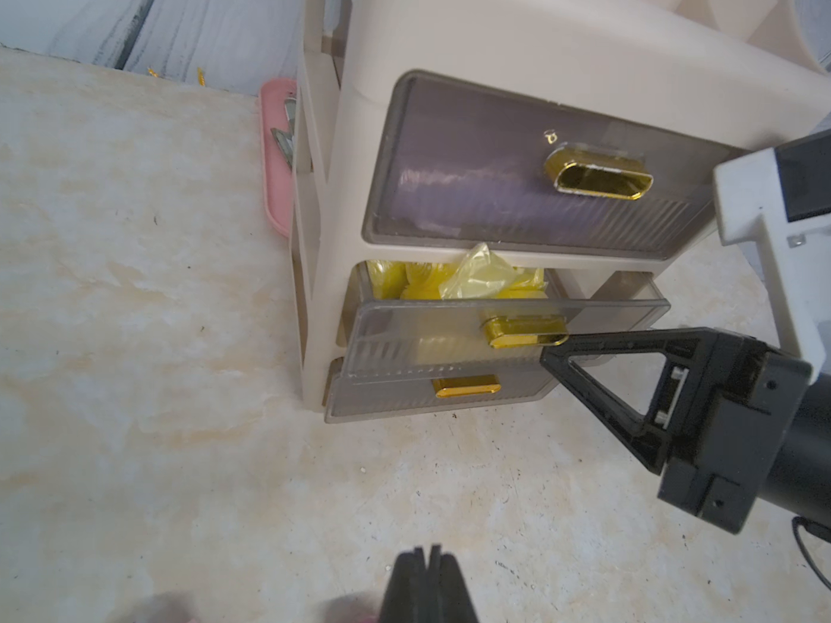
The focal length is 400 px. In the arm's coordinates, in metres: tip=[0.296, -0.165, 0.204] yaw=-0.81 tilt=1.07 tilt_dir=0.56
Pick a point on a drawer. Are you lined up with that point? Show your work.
Drawer: at (513, 172)
Spot straight below the gripper: (307, 591)
Error right in the picture ≈ 0.040 m
Error up in the picture ≈ 0.137 m
Picture right, in the arm's axes = (cos(yaw), sin(yaw)) = (cos(-0.81), sin(-0.81)) = (0.689, -0.724)
Picture up, in the arm's axes = (-sin(yaw), cos(yaw)) = (0.724, 0.689)
Move = error right × picture right + error up × picture up = 0.040 × (0.689, -0.724) + 0.137 × (0.724, 0.689) = (0.127, 0.065) m
Target = tip + move = (0.296, -0.165) + (0.127, 0.065) = (0.423, -0.100) m
Length of the move = √(0.127² + 0.065²) = 0.143 m
Lined up (within 0.02 m)? 0.143 ≥ 0.02, so no
